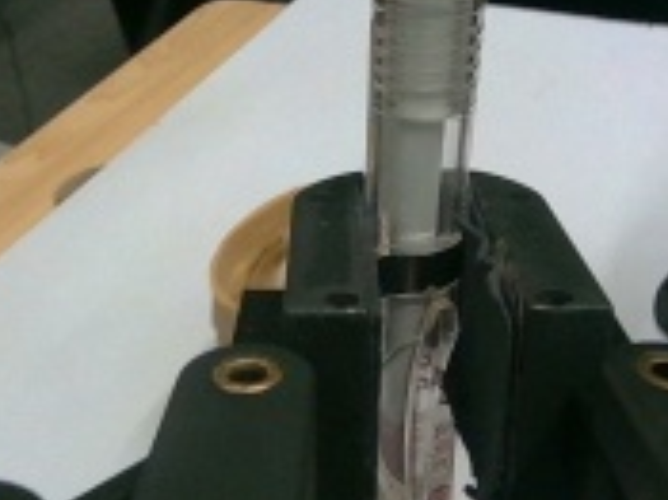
The range from the camera to pixel (536, 127) is 45.6 cm.
Relative to the camera, pixel (150, 93) sits at a depth of 57.3 cm.
Looking through the camera, pixel (177, 288) is about 39.4 cm away.
